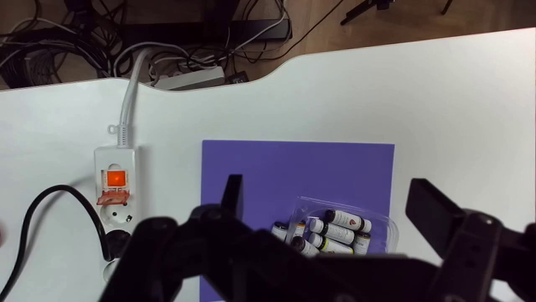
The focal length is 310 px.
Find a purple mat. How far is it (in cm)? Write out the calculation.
Position in the image: (302, 169)
Opposite edges: (201, 184), (390, 187)
Size in the image = sqrt((390 - 201)^2 + (187 - 184)^2) = 189 px
Actual size: about 32.2 cm
Depth = focal length * actual size / size in the image = 310 * 32.2 / 189 = 52.8 cm
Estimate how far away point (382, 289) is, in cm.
8.3
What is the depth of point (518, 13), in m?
1.598
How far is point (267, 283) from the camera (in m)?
0.084
